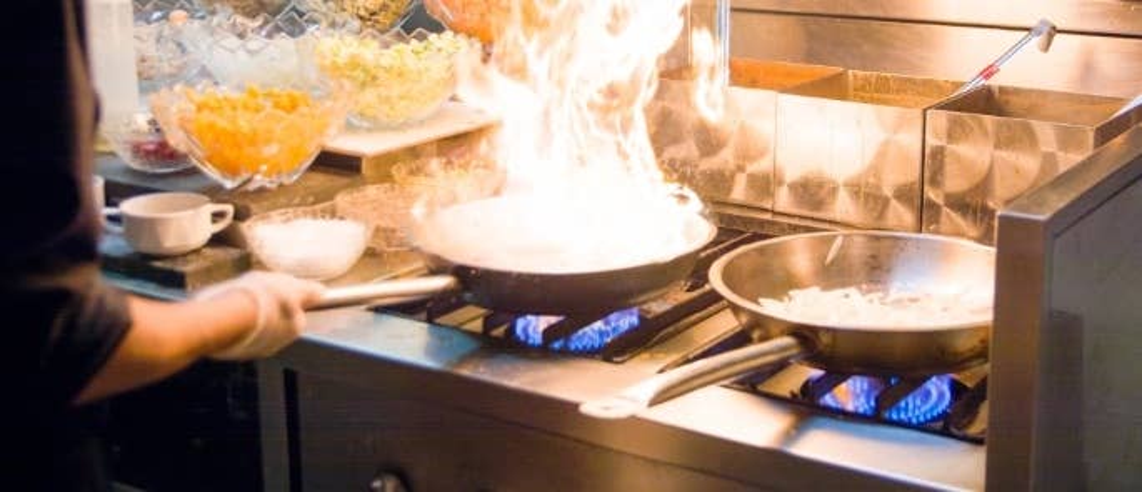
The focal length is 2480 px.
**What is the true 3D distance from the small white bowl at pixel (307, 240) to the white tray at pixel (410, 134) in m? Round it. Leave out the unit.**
0.3

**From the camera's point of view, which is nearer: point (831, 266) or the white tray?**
point (831, 266)

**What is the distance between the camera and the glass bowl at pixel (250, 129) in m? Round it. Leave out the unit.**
2.9

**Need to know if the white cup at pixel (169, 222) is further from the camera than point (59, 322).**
yep

